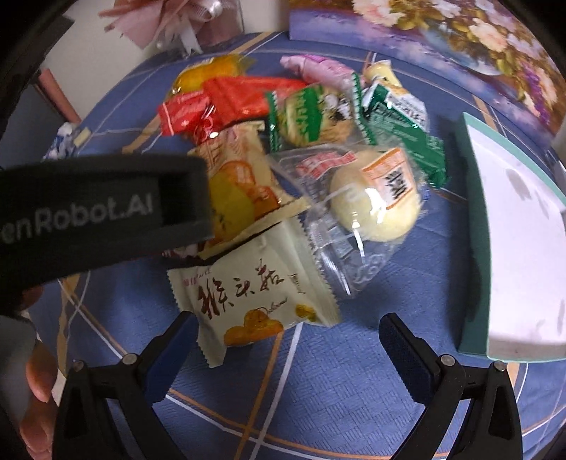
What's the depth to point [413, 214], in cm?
about 10.3 centimetres
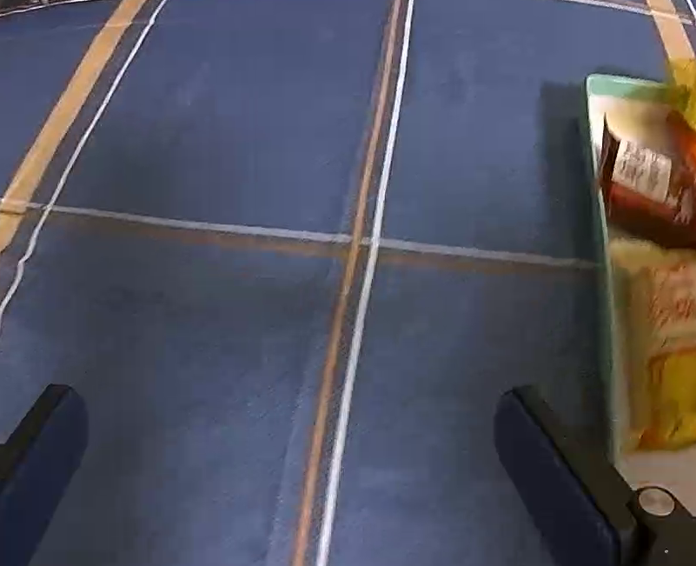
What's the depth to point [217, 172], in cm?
about 29.3 centimetres
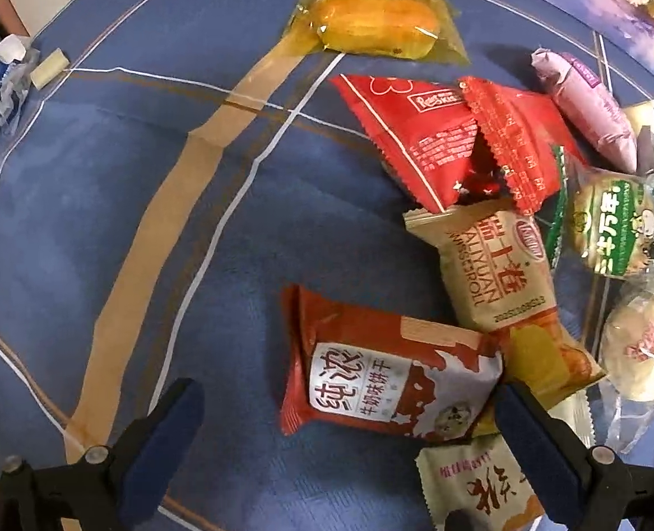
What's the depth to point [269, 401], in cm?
about 13.7 centimetres
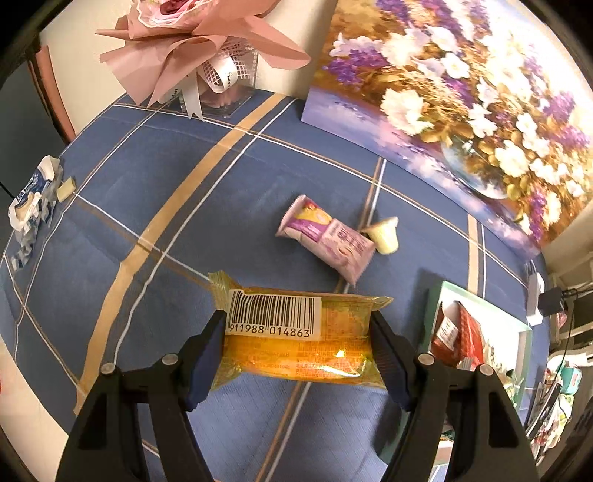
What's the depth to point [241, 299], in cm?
about 10.8 centimetres
